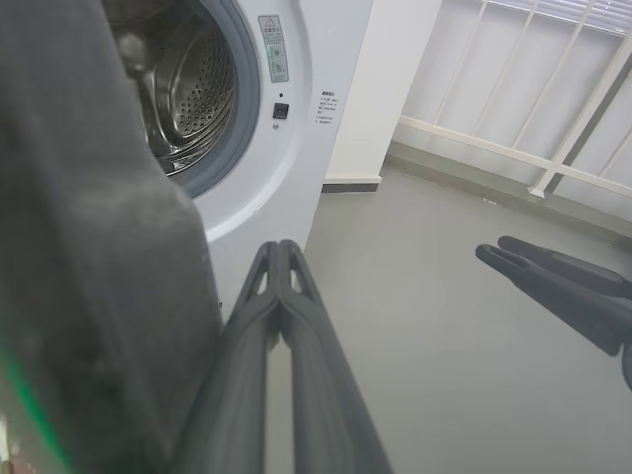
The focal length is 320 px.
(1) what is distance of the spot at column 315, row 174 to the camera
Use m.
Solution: Roughly 0.545 m.
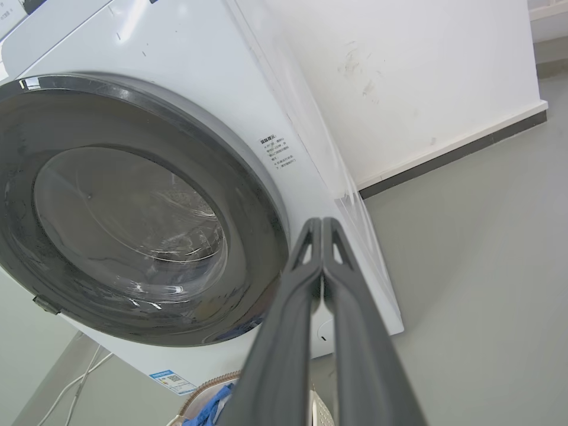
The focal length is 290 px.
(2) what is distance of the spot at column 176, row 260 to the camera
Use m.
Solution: Roughly 0.577 m.
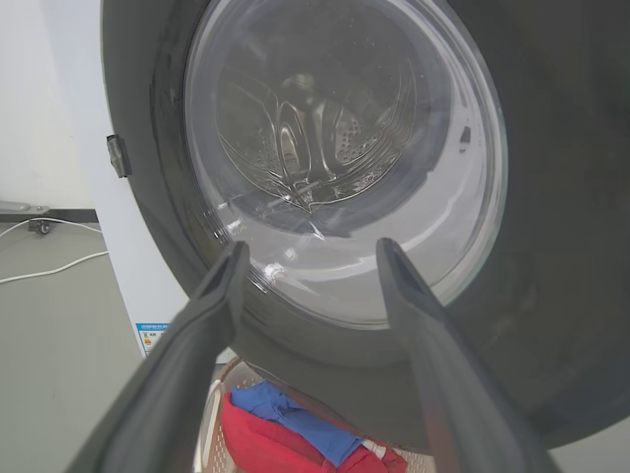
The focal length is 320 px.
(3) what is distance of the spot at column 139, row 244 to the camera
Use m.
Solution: Roughly 0.470 m.
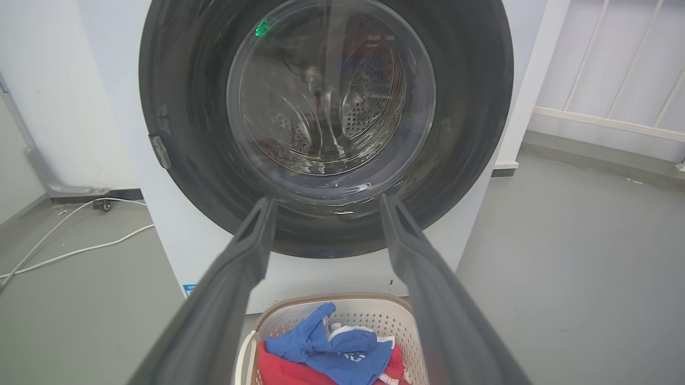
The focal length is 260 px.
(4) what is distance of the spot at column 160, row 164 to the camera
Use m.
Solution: Roughly 0.387 m.
